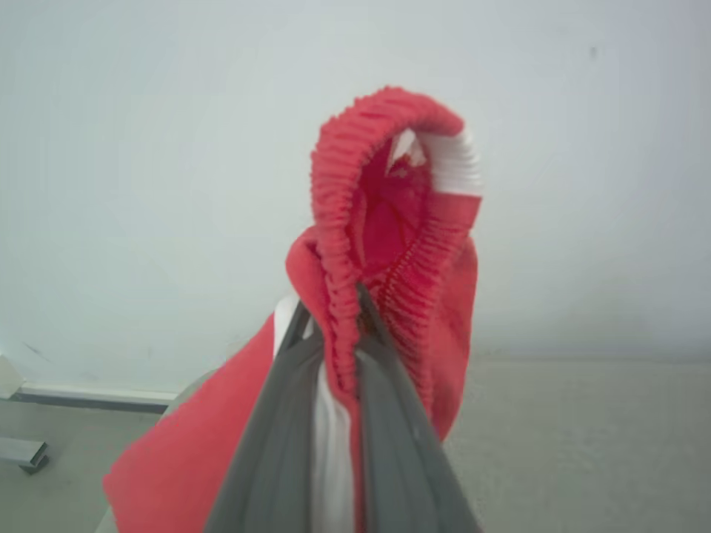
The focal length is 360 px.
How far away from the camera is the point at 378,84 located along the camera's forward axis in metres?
0.361

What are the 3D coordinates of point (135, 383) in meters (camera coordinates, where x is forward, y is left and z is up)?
(0.620, 0.409, -0.218)

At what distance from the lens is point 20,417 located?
0.703 meters

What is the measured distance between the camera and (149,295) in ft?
1.674

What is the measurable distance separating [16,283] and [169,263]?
0.970 feet

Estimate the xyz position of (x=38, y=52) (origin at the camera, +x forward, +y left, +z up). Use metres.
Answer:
(0.354, 0.344, 0.236)

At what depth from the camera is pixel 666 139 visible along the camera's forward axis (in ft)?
1.229

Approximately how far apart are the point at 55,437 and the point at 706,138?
3.685ft

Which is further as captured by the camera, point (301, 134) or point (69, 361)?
point (69, 361)

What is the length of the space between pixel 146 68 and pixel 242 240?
0.700 ft

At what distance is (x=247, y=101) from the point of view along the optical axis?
1.226 feet

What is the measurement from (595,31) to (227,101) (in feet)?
1.151

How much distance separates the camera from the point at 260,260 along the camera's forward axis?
47.0 centimetres

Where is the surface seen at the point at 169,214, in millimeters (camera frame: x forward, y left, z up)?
(443, 238, 68)

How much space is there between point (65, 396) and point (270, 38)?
30.15 inches

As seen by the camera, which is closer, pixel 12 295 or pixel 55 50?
pixel 55 50

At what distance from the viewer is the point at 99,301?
20.67 inches

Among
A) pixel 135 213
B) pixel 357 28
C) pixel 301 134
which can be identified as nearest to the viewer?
pixel 357 28

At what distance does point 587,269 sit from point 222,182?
0.450 m

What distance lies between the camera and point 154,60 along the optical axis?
35.6 cm

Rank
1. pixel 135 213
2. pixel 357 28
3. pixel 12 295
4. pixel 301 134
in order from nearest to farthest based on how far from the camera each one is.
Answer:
pixel 357 28 → pixel 301 134 → pixel 135 213 → pixel 12 295

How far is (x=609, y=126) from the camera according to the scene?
372 mm

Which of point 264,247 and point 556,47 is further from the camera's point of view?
point 264,247
